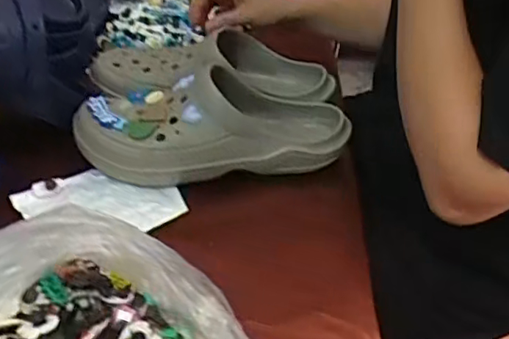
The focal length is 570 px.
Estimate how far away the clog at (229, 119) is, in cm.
61.5
